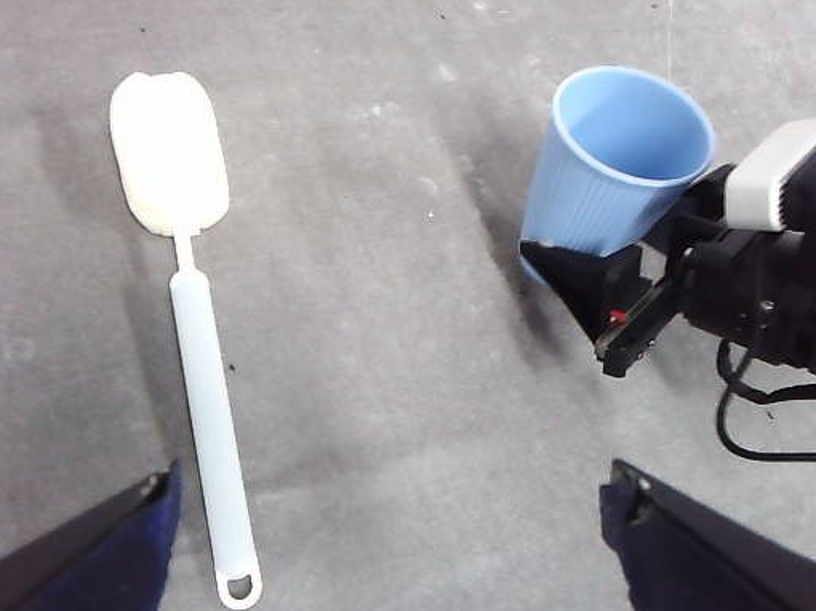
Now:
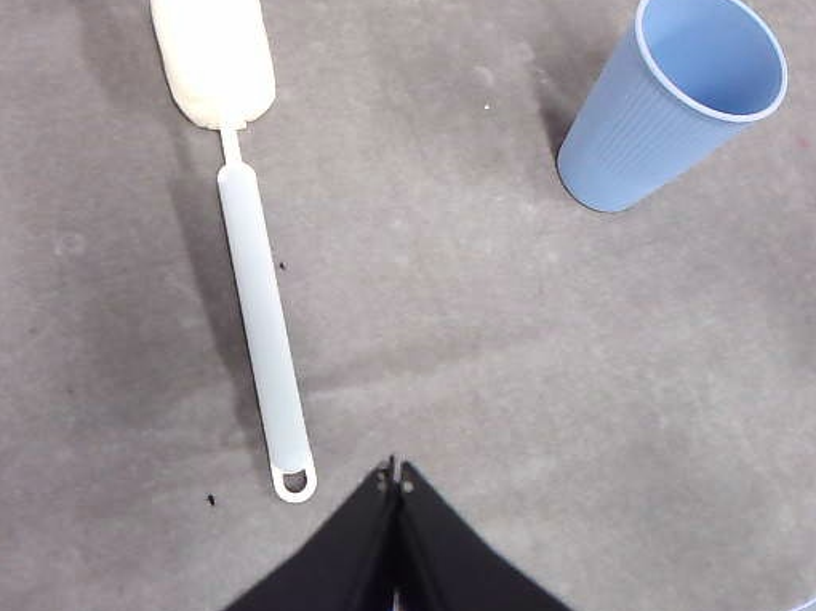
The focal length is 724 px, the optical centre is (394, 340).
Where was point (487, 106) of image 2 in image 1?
[430, 213]
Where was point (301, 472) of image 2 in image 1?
[246, 577]
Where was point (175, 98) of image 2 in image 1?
[130, 206]
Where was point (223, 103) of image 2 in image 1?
[177, 211]
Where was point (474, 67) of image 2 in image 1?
[418, 177]
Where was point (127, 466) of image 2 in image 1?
hidden
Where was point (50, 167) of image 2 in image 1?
[3, 273]
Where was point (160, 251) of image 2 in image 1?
[111, 355]
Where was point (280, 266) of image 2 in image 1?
[230, 367]
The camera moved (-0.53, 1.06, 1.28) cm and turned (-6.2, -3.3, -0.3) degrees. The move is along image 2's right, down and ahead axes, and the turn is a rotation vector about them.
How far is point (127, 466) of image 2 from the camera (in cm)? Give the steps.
Same point in image 1: hidden, so can't triangulate
Depth by eye ≈ 31.8 cm
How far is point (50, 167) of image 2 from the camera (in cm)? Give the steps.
Same point in image 1: (3, 273)
Lens distortion: small
Corrected for the turn = (3, 273) rotated by (6.2, 3.3, 0.3) degrees = (50, 194)
Disparity in y = 194 − 167 = 27 px
Pixels from centre = 194 − 340 = -146 px
Depth = (focal length × move down − pixels from centre × move ahead) ÷ disparity = (724 × 1.06 − (-146) × 1.28) ÷ 27 = (767.44 − (-186.88)) ÷ 27 = 954.32 ÷ 27 = 35.3 cm
